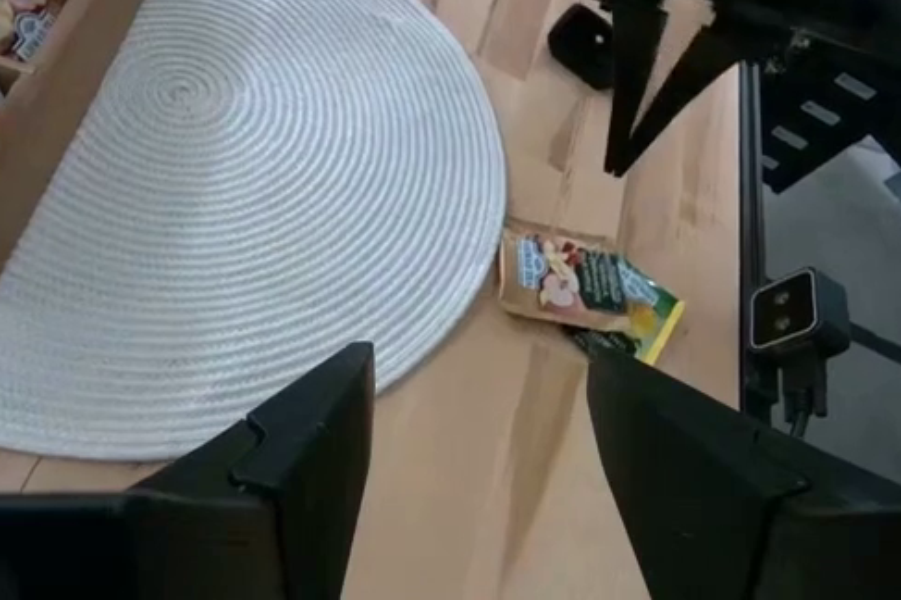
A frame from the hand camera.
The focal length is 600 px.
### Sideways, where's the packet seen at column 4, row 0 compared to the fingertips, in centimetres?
20.7 cm left

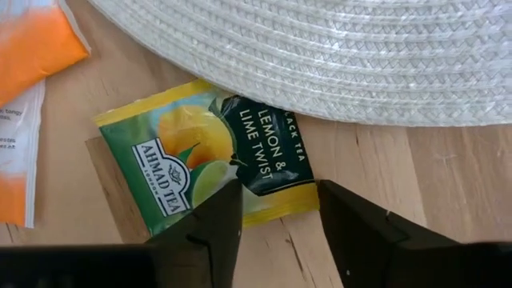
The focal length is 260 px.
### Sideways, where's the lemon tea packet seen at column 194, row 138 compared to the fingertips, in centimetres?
3.3 cm left

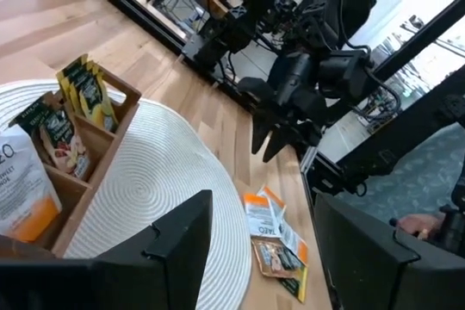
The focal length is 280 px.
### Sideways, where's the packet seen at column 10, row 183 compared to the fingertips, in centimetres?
17.2 cm left

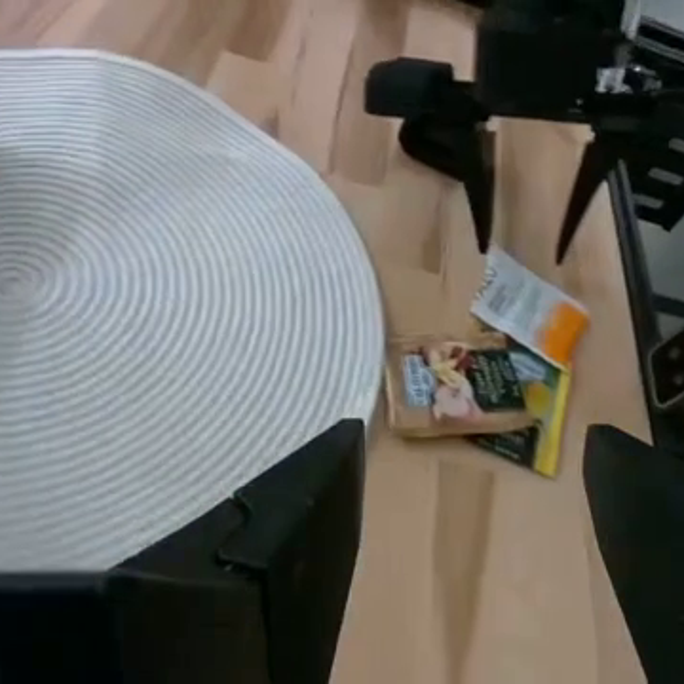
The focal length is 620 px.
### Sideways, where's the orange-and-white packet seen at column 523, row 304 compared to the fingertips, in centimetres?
4.7 cm right

